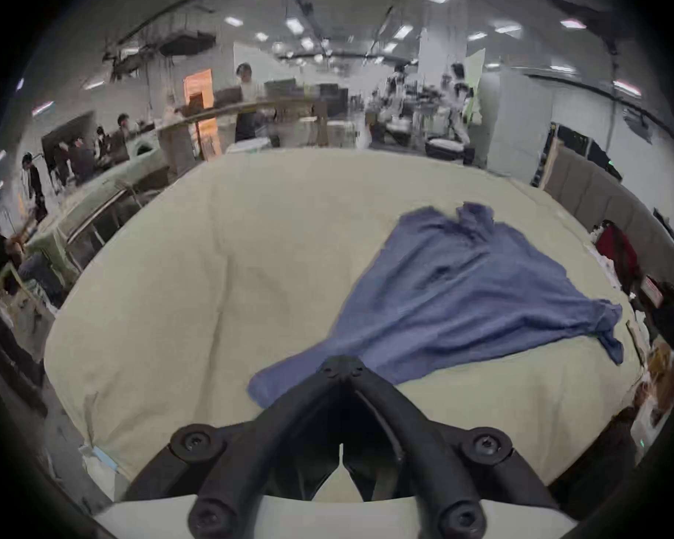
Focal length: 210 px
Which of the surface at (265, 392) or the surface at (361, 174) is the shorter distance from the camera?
the surface at (265, 392)

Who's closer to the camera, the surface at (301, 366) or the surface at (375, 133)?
the surface at (301, 366)

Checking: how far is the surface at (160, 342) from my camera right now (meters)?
roughly 0.203 m

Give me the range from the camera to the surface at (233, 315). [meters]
roughly 0.245 m

